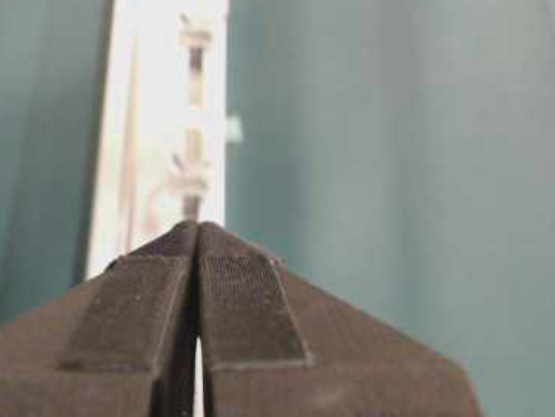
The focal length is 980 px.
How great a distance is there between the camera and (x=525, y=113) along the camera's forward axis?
1.767 feet

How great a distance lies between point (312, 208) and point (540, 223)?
113 mm

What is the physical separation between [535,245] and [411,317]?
0.257 ft

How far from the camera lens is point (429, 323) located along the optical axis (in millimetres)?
453

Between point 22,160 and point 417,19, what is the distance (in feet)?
0.802

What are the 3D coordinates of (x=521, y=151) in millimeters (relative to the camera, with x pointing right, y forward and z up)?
(128, 521, 30)

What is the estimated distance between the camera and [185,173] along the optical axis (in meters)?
0.451

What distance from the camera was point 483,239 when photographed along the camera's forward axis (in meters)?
0.484

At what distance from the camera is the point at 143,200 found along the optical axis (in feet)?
1.503

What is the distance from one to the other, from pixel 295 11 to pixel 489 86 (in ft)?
0.391

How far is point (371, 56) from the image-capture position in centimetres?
55.5

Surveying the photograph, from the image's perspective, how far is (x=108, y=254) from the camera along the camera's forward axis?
1.429ft

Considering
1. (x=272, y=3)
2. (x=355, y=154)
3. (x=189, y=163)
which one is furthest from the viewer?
(x=272, y=3)

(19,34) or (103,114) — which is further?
(19,34)

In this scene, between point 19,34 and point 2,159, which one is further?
point 19,34

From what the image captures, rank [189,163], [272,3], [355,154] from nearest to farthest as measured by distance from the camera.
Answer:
[189,163]
[355,154]
[272,3]

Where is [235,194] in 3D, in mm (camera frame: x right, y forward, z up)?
(-21, 489, 7)

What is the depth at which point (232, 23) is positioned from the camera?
1.847ft

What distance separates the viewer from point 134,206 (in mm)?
457

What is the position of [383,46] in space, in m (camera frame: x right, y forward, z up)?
(0.060, 0.562, 0.092)

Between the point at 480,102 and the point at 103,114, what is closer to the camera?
the point at 103,114

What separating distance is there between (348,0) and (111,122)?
0.178 metres

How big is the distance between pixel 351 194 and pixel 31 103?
0.176m
